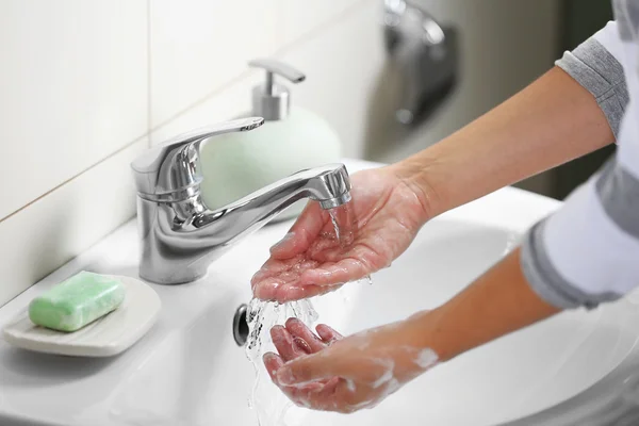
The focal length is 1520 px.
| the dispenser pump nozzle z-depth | 1.31 m. |
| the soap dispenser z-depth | 1.29 m. |
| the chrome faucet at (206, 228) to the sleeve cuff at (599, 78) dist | 0.33 m. |
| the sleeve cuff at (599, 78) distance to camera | 1.19 m. |
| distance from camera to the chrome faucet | 1.18 m. |
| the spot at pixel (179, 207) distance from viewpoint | 1.19 m. |
